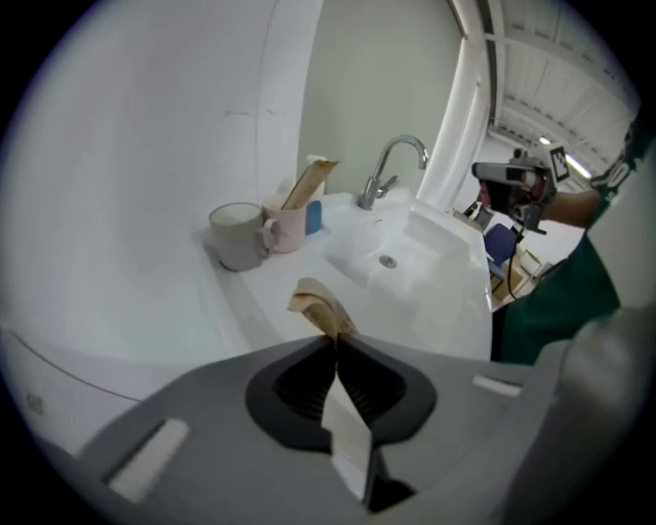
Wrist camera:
Q: Give me the difference in range between the pink cup at [284, 229] and the grey mug at [238, 235], the first being farther.
A: 5.9 centimeters
Q: which is deeper the point at [235, 253] or the point at [449, 288]
A: The point at [449, 288]
Q: What depth would a depth sensor at the camera report for the point at [448, 189]?
A: 170.3 centimeters
